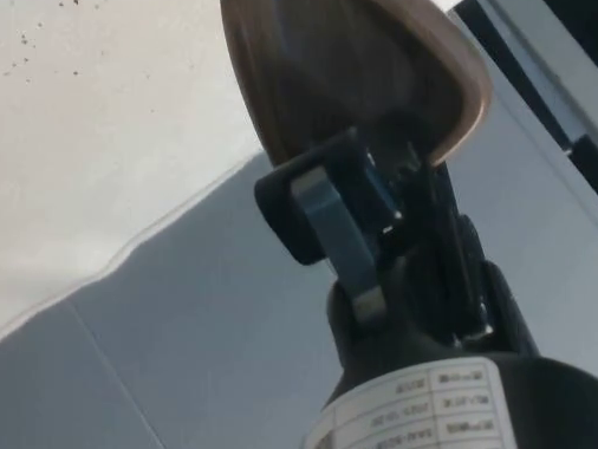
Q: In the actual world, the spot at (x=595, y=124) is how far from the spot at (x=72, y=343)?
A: 105.9 centimetres.
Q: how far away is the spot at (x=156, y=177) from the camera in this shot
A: 51.2 centimetres.
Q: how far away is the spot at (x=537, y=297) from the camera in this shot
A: 107.2 centimetres.
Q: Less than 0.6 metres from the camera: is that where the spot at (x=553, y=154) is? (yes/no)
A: No.
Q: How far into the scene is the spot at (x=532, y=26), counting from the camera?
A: 142.8 centimetres.
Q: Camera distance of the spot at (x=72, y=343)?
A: 115.0 centimetres.
